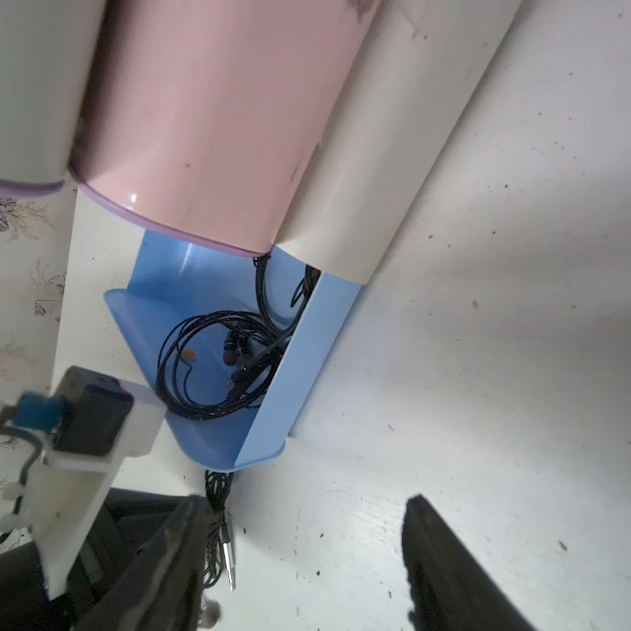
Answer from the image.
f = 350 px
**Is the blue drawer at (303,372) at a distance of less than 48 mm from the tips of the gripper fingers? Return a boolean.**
False

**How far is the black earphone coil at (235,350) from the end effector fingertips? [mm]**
About 177 mm straight-line.

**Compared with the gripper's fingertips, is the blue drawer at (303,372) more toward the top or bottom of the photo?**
The blue drawer at (303,372) is nearer the top of the photo than the gripper's fingertips.

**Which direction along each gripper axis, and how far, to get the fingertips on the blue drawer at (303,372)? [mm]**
The hand-frame displacement from the fingertips to the blue drawer at (303,372) is 2 mm right, 26 mm down and 99 mm forward.

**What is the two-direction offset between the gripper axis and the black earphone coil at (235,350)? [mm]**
The gripper should go 48 mm left and 53 mm down.

